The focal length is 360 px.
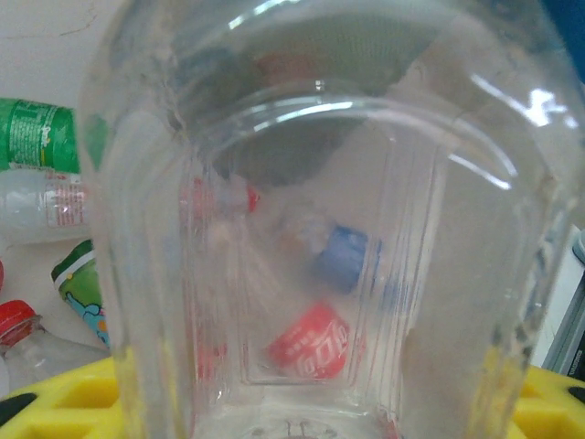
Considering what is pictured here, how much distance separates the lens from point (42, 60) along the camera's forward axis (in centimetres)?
37.3

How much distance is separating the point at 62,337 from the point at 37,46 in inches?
12.28

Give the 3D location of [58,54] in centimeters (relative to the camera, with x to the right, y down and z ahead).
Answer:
(-25.2, -17.7, 38.3)

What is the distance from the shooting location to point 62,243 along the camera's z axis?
293mm

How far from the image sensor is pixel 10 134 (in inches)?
10.60

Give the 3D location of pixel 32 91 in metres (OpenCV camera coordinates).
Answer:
(-0.257, -0.125, 0.351)

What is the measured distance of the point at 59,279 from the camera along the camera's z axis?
24.0 cm

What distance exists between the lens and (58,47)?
1.273ft

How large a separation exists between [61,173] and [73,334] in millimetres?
122

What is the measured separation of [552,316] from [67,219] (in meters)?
0.550

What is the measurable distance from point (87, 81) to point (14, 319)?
262 millimetres

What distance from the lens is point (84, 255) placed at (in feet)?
0.798

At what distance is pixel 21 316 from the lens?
0.761ft

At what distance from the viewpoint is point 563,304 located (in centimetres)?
47.6

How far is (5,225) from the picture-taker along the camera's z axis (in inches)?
9.60

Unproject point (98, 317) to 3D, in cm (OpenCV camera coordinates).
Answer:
(-12.9, 6.6, 23.7)
